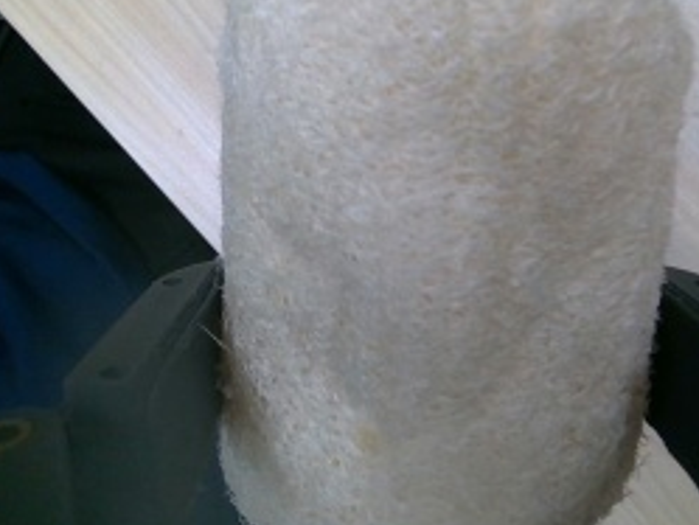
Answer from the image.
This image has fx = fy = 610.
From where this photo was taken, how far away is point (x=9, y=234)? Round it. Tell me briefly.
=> 0.33 meters.
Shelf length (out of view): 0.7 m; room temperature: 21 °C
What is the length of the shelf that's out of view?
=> 0.7 m
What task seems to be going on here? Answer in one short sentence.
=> A gripper seems to be grasping or holding an object between its two jaws.
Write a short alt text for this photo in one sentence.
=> A pale, rough-textured fibrous object fills the view between two dark gripper jaws.
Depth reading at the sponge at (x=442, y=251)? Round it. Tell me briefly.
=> Maybe 0.06 meters.
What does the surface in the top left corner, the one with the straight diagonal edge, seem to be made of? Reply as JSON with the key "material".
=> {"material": "wood"}
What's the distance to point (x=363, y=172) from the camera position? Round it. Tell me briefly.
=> 0.06 meters.
